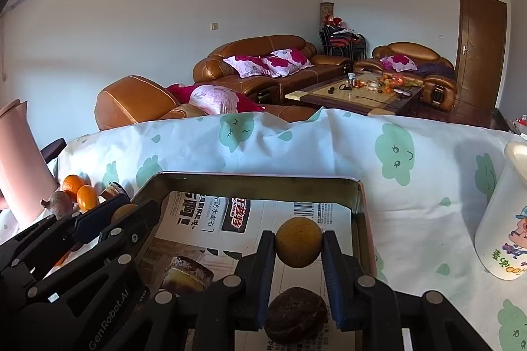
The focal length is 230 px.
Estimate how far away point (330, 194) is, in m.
0.200
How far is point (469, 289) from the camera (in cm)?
13.0
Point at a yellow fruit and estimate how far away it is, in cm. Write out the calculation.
Location: (298, 247)
Endpoints: (298, 216), (298, 268)
Size in pixels = 268 - 216 = 52 px
Physical size ≈ 2.7 cm
Distance from the camera = focal length × physical size / size in pixels = 230 × 2.7 / 52 = 11.9 cm
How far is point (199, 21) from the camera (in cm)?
202.8
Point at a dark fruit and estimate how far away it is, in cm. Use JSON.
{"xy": [295, 315], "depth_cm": 10.8}
